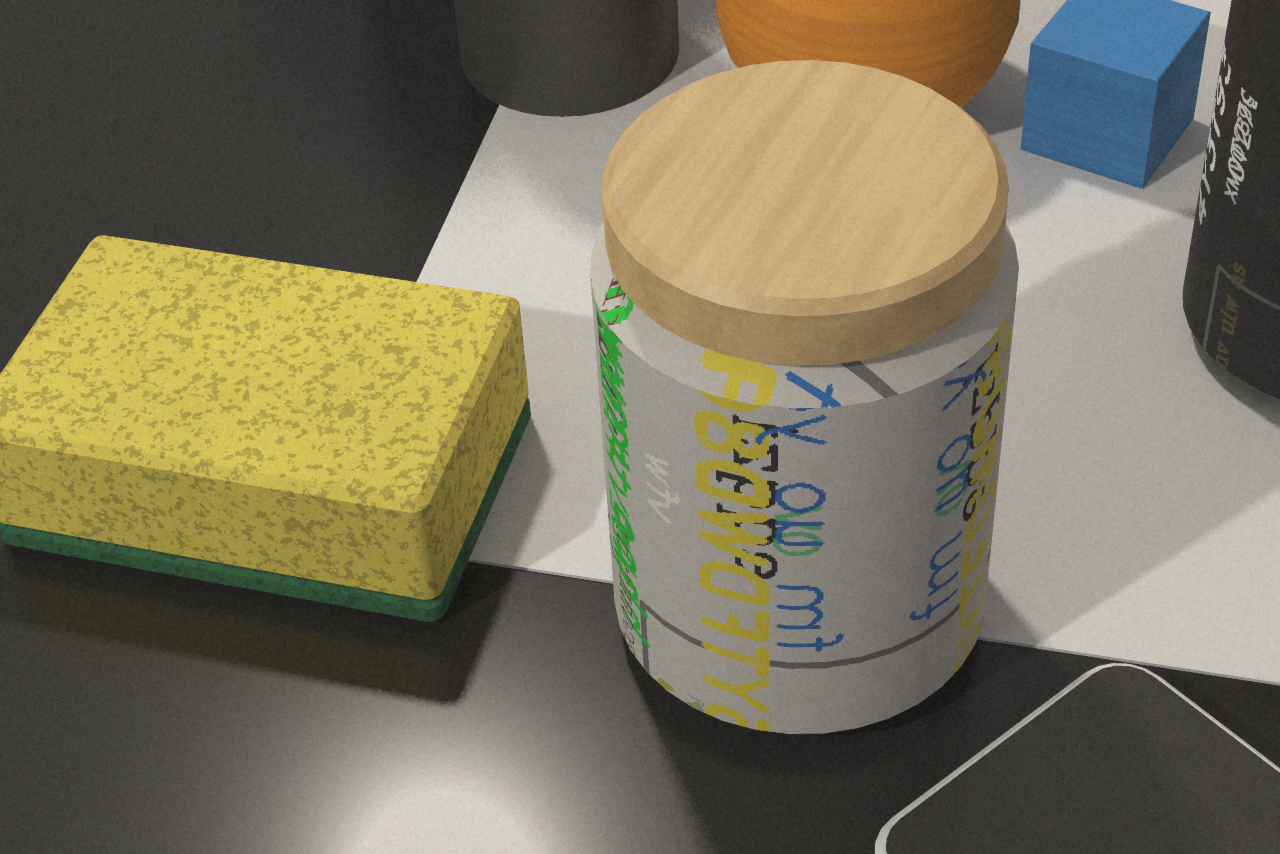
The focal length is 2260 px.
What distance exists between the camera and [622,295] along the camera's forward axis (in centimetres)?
39.6

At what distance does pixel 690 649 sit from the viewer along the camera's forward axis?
43.4cm

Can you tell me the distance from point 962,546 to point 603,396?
0.073m

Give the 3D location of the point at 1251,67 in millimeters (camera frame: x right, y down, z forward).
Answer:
(125, -74, 461)

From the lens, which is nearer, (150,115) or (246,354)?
(246,354)

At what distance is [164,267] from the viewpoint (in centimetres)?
50.3

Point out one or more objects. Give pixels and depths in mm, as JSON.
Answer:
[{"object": "cube", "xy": [1114, 85], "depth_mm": 550}, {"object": "jar", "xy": [803, 389], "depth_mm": 379}]

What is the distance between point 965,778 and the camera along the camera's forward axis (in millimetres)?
430

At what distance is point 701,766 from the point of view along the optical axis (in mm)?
445

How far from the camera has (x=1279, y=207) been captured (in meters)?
0.471

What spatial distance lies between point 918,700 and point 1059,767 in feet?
0.101

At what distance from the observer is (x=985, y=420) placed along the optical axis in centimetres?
40.4

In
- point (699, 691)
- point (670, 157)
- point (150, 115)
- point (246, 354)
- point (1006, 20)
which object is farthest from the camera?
point (150, 115)

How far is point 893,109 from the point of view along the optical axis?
0.404m

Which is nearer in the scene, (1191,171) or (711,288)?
(711,288)

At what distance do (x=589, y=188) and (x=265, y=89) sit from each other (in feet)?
0.333

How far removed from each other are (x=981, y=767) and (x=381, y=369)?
5.89 inches

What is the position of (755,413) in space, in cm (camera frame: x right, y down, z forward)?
(2.0, -0.2, 38.2)
